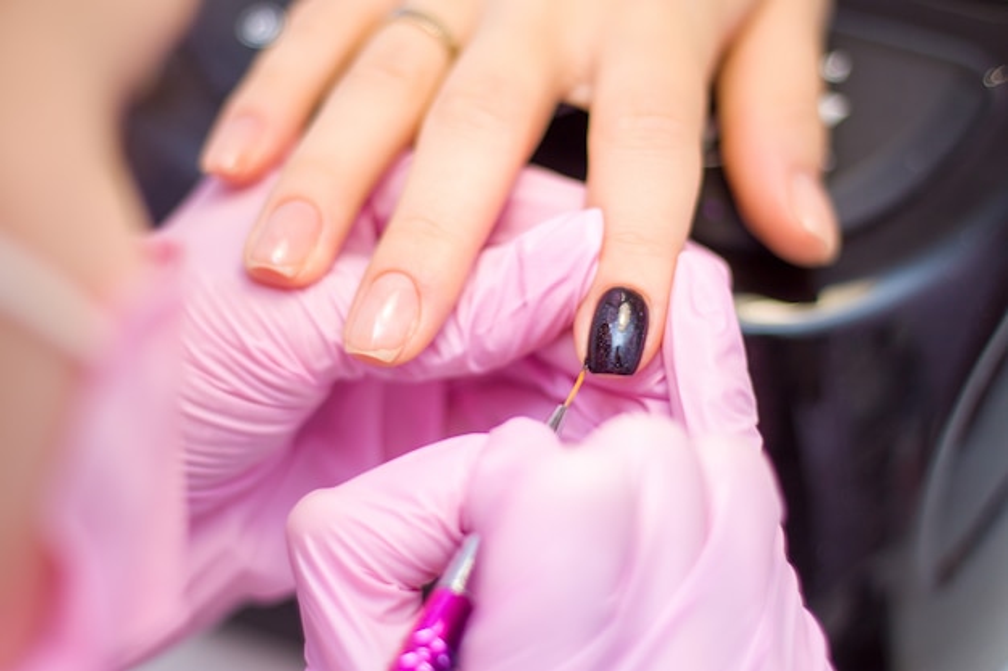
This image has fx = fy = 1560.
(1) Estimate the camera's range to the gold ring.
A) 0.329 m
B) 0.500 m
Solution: A
